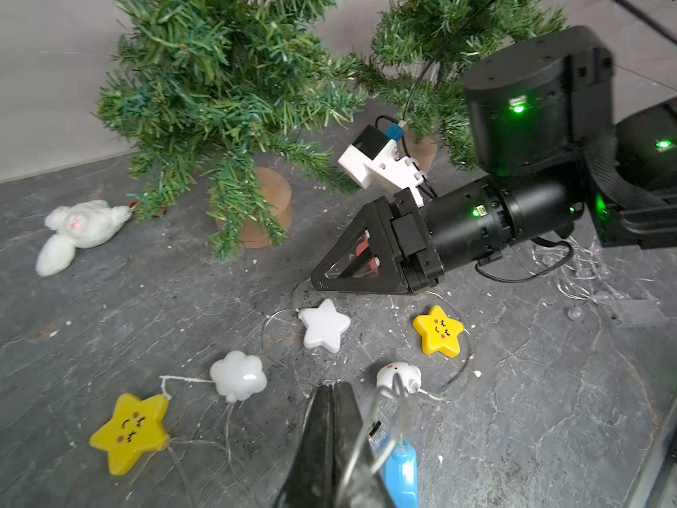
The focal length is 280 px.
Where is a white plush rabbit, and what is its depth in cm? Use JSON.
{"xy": [86, 225], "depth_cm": 33.5}
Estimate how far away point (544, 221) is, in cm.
19.1
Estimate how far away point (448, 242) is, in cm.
20.5
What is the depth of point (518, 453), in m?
0.285
